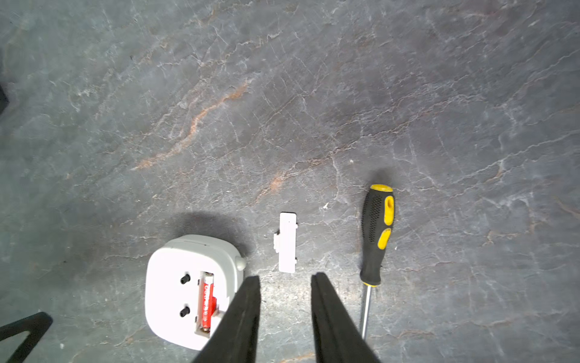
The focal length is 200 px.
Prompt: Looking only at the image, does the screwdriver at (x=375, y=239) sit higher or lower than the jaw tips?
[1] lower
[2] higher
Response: 2

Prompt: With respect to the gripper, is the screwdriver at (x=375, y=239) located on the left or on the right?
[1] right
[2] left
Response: 1

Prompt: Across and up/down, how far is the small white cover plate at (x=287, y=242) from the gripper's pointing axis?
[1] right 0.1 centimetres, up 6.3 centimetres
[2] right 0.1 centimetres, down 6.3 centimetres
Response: 2

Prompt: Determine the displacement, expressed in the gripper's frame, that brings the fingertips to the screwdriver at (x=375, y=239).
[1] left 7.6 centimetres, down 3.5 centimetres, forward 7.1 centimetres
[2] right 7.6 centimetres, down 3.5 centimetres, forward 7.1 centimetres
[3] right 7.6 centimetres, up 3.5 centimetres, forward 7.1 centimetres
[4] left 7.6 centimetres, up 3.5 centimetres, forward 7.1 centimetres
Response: 2

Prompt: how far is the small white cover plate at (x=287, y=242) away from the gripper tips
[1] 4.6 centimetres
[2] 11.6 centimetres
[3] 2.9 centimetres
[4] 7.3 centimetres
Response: 2

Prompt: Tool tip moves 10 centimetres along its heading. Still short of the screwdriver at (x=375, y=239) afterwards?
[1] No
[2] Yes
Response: 1

